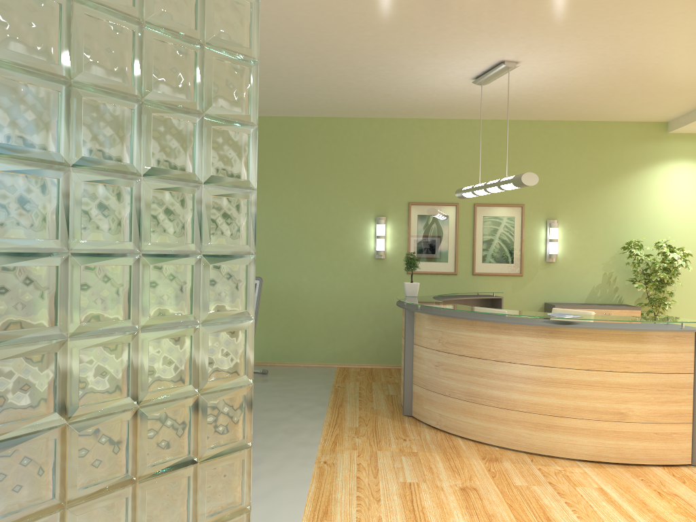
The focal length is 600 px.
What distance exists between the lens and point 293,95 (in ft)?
23.9

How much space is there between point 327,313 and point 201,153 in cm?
683

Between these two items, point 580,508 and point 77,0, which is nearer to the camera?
point 77,0

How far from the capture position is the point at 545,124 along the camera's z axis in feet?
27.4

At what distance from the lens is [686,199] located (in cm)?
832

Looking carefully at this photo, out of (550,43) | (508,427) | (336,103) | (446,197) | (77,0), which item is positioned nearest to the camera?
(77,0)

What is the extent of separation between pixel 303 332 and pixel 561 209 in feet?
13.1

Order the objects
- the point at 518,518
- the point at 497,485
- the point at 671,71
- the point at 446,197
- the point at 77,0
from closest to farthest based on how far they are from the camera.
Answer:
the point at 77,0
the point at 518,518
the point at 497,485
the point at 671,71
the point at 446,197

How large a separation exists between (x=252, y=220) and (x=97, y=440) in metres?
0.75

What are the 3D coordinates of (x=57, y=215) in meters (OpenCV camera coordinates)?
(-0.67, -0.10, 1.39)

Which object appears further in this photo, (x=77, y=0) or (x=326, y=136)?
(x=326, y=136)

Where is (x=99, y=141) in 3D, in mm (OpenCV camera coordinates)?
(-606, -292, 1469)

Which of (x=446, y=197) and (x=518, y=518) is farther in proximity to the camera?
(x=446, y=197)

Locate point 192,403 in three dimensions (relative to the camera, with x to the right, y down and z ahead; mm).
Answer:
(-441, 405, 1712)

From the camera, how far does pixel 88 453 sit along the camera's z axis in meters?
1.47

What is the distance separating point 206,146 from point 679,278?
27.2ft

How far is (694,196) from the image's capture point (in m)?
8.32

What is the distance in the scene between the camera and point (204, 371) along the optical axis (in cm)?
174

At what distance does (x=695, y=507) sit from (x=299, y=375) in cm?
487

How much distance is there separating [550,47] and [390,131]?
127 inches

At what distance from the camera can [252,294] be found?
6.12 feet

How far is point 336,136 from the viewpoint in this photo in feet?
27.6

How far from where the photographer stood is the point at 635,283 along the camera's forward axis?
8106mm
